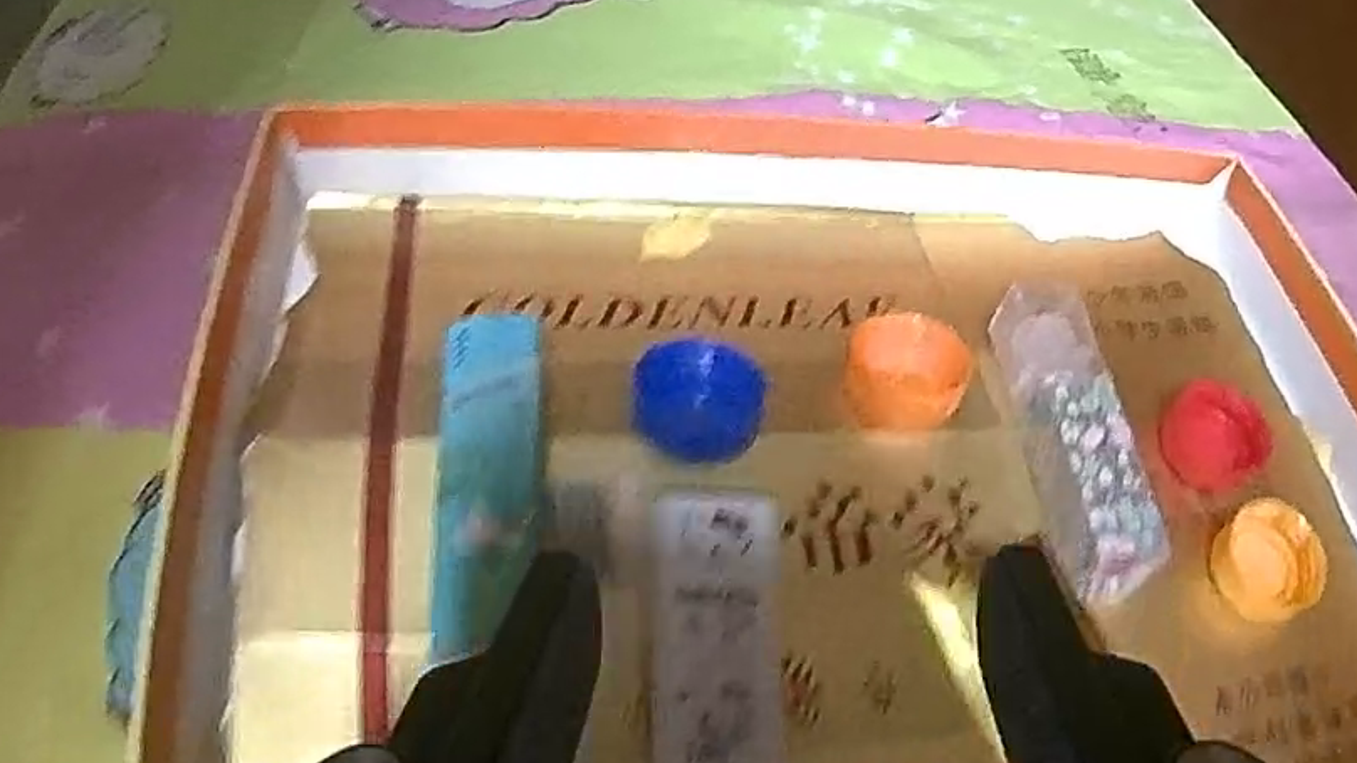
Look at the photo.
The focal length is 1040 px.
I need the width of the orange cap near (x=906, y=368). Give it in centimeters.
3.0

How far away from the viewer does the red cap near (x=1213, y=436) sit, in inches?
9.9

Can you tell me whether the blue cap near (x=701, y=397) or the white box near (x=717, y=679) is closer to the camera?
white box

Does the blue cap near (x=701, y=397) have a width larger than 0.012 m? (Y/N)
Y.

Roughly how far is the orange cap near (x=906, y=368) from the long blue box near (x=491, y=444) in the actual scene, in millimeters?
98

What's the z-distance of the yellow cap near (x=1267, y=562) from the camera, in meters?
0.228

